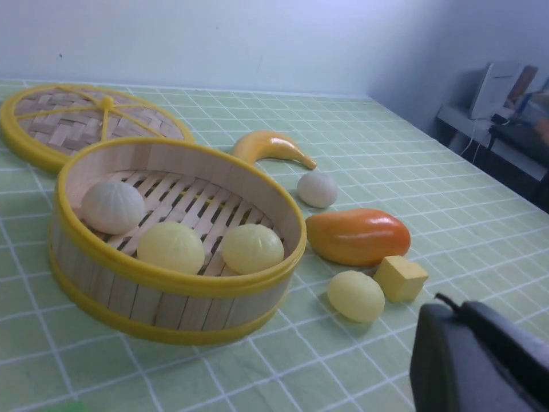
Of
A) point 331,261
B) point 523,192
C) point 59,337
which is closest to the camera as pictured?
point 59,337

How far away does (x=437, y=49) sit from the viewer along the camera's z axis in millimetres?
1149

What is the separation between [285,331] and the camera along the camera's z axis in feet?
1.447

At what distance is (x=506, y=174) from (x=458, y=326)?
116.4 cm

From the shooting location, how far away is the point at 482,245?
2.312ft

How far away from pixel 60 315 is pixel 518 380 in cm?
35.3

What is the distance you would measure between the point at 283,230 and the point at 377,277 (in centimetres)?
11.6

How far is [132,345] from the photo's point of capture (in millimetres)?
375

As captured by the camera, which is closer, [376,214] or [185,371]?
[185,371]

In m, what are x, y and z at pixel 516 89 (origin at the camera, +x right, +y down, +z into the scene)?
(0.597, -0.288, 1.319)

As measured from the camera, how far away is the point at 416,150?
0.939 meters

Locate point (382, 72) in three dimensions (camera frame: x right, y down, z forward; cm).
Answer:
(22.6, -27.8, 109.8)

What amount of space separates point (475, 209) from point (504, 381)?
2.489 ft

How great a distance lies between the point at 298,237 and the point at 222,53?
1.575 ft

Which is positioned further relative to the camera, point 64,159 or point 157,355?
point 64,159

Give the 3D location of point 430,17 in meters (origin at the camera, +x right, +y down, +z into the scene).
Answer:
(0.315, -0.381, 1.071)

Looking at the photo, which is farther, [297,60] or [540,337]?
[297,60]

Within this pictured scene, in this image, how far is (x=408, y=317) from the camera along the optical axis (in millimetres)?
516

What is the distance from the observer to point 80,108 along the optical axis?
0.589m

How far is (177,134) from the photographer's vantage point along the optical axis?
633 mm

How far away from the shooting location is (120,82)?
0.762 metres

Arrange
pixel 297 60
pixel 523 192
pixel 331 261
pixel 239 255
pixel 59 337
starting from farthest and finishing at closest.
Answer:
pixel 523 192, pixel 297 60, pixel 331 261, pixel 239 255, pixel 59 337

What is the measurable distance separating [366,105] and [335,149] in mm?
294
